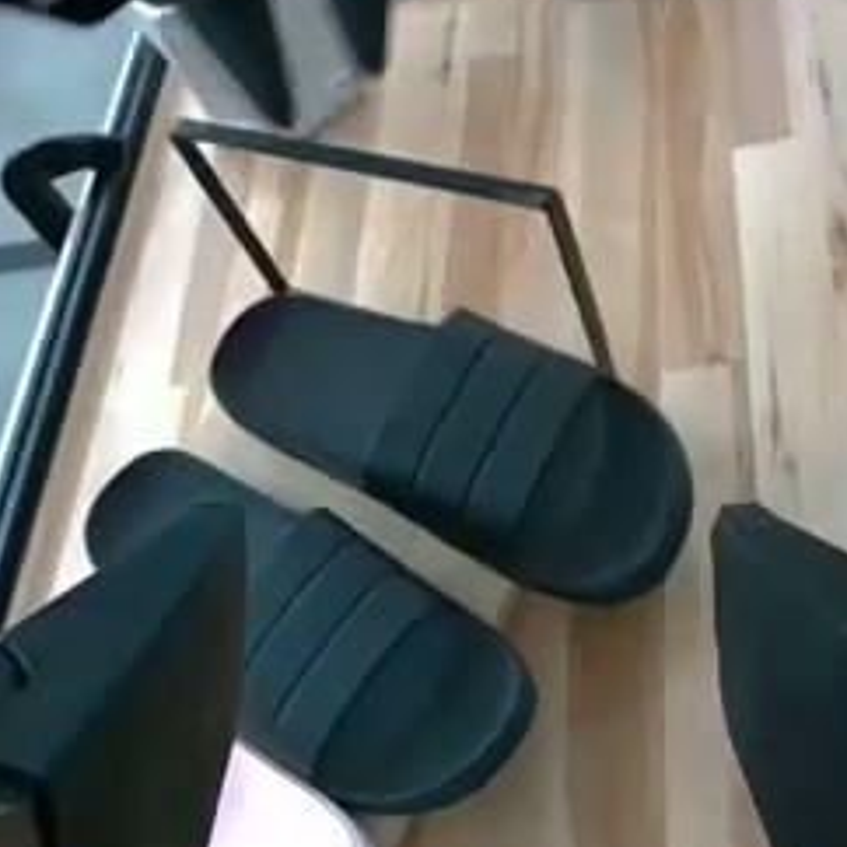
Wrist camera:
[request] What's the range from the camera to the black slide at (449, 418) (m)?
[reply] 0.489 m.
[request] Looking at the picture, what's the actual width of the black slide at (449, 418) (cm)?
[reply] 9.3 cm.
